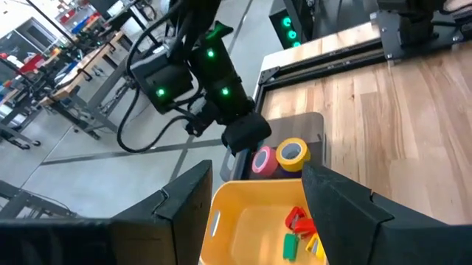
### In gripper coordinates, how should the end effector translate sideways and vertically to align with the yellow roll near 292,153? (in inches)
right by 3.7, then down by 5.3

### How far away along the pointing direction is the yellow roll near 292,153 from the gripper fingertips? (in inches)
12.6

